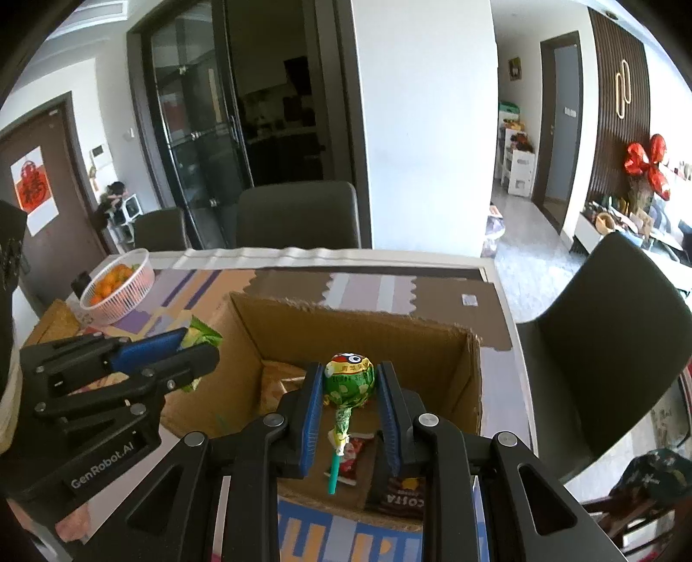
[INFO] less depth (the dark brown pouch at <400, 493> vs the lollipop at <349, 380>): the lollipop
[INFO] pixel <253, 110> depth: 109.7 inches
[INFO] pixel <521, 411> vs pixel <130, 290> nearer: pixel <521, 411>
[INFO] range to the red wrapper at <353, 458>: 9.5 inches
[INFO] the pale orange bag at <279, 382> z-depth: 10.8 inches
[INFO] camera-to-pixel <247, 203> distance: 26.8 inches
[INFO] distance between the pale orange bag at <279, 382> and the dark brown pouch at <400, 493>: 6.8 inches
